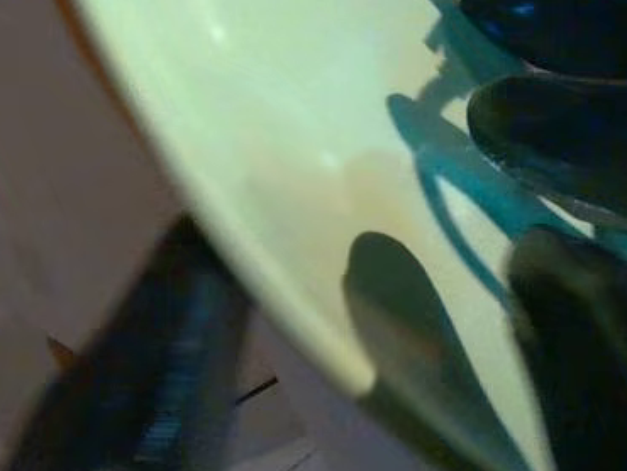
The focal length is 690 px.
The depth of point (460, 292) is 12.2 centimetres.
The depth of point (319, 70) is 12.9 centimetres.
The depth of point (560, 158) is 11.5 centimetres.
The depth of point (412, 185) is 13.2 centimetres.
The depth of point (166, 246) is 7.5 centimetres.
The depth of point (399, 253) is 11.8 centimetres.
